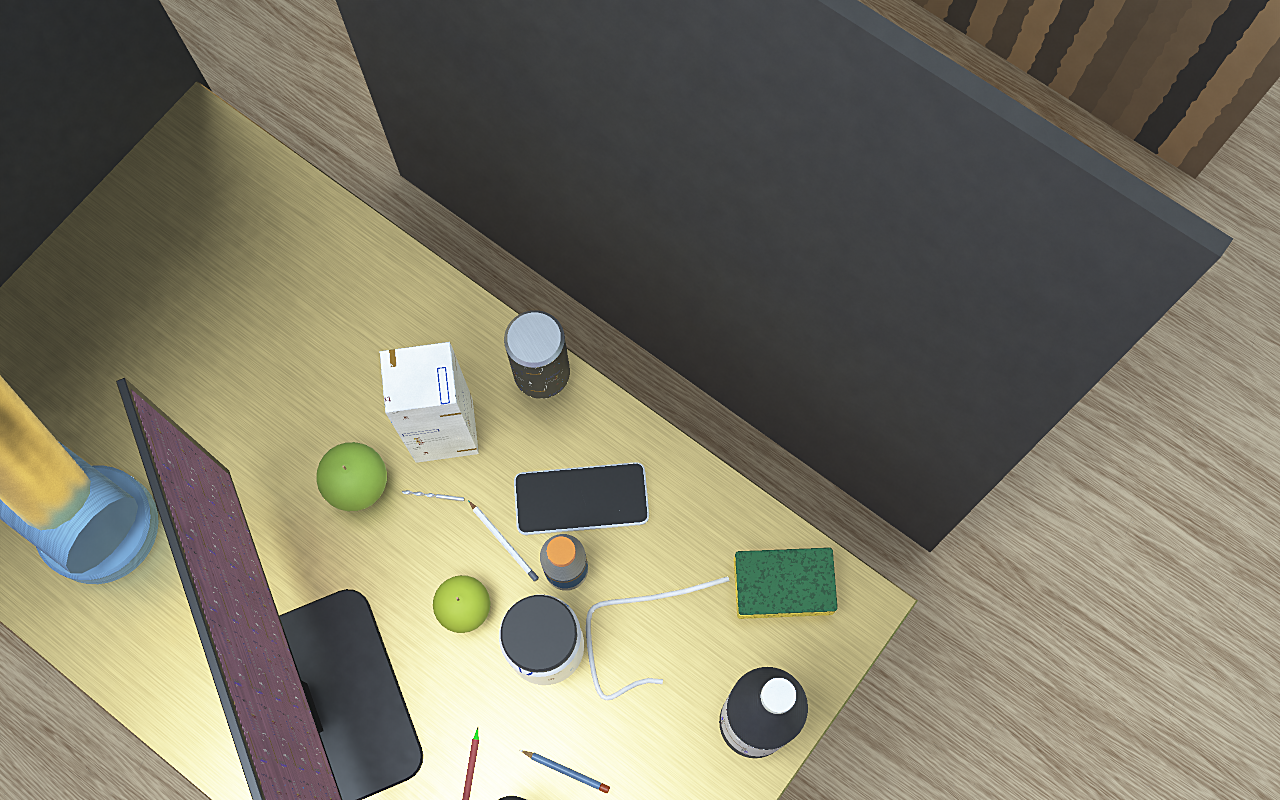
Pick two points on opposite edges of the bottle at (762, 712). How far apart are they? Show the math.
True size ≈ 7.2 cm
Edge pixels: (734, 685), (790, 740)
Size in pixels = √((790 - 734)² + (740 - 685)²) = 78 px
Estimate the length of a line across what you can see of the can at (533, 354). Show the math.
True size ≈ 6.3 cm
Edge pixels: (509, 361), (566, 347)
Size in pixels = √((566 - 509)² + (361 - 347)²) = 59 px
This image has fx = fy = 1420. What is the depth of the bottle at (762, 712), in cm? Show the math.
Depth = focal length × true size / size in pixels = 1420 × 7.2 / 78 = 131.1 cm
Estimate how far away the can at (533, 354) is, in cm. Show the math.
Depth = focal length × true size / size in pixels = 1420 × 6.3 / 59 = 151.6 cm
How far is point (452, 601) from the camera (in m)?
1.519
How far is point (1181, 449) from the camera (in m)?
2.330
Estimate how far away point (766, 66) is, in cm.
134.5
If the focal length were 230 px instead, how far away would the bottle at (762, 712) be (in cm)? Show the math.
Depth = focal length × true size / size in pixels = 230 × 7.2 / 78 = 21.2 cm
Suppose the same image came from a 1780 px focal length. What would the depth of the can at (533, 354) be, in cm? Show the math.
Depth = focal length × true size / size in pixels = 1780 × 6.3 / 59 = 190.1 cm
